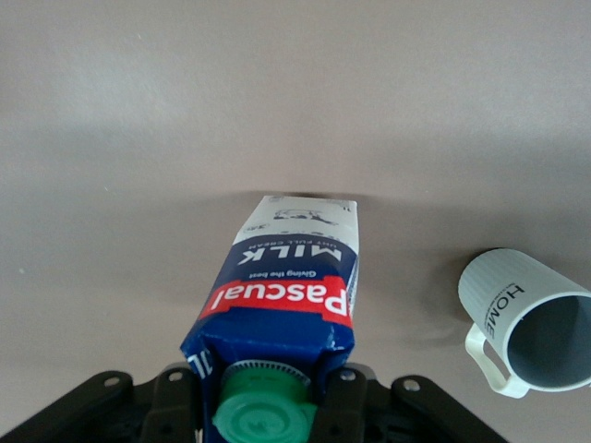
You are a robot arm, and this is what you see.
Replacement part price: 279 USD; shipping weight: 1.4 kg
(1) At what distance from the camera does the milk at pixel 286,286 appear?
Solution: 5.2 in.
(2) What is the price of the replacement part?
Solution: The replacement part costs 279 USD.
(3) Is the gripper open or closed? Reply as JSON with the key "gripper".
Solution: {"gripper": "open"}
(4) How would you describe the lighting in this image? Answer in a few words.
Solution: Dim, with soft shadows
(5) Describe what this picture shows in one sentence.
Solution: A blue and white Pascual milk carton with a green cap sits between the black fingers of a gripper, with a white mug lying on its side to the right on a plain light surface.
